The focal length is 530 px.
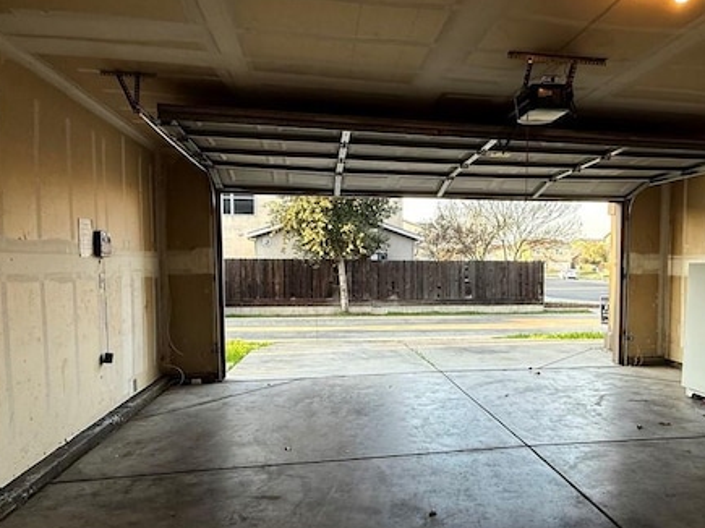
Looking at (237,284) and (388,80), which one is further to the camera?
(237,284)

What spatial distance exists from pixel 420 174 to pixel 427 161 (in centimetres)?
48

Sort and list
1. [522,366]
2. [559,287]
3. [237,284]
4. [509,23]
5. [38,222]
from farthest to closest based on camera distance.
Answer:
[559,287] > [237,284] > [522,366] > [38,222] > [509,23]

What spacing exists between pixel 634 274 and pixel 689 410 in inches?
111

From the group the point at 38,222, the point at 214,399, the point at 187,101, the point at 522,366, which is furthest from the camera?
the point at 522,366

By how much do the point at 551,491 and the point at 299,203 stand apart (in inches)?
525

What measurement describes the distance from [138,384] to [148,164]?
2.34 m

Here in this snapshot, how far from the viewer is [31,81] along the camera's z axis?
3.75m

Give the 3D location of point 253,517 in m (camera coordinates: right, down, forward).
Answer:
(-0.54, 1.40, 2.93)

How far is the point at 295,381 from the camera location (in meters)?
6.45

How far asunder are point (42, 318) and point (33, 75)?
1577 millimetres

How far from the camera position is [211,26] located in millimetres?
3086

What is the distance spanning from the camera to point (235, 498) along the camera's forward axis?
3199mm

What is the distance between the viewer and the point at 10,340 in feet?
11.2

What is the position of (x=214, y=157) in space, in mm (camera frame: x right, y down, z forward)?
(-1330, -1035, 5508)

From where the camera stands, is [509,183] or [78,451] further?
[509,183]

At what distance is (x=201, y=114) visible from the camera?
158 inches

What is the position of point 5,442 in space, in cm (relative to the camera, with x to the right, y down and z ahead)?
(-201, 106, 332)

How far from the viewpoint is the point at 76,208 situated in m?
4.31

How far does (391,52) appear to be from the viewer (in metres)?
3.34

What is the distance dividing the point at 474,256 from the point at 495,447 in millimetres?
19559

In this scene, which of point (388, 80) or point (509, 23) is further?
point (388, 80)

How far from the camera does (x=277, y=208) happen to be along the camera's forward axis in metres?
16.5
